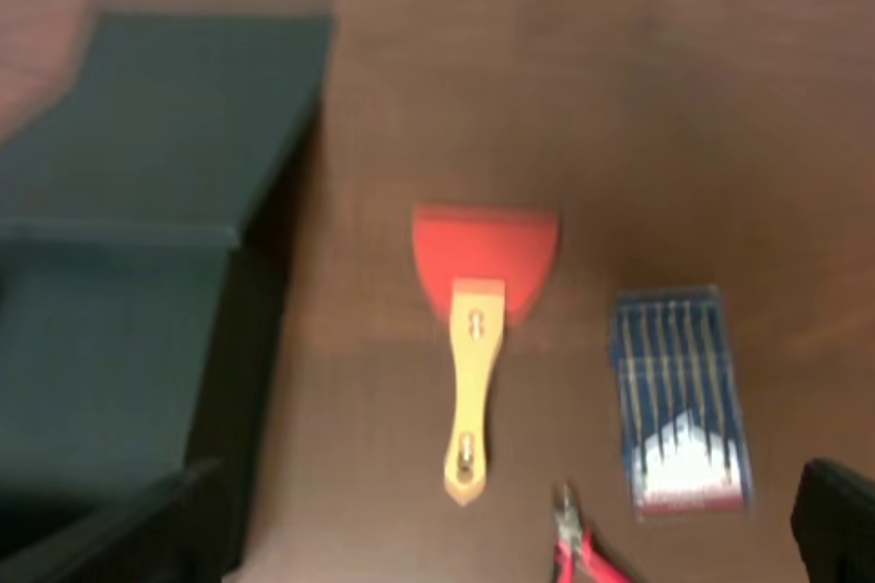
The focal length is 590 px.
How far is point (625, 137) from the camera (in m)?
0.436
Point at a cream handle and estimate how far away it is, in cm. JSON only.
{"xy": [476, 293], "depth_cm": 38.1}
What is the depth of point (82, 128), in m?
0.410
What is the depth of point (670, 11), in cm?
47.4
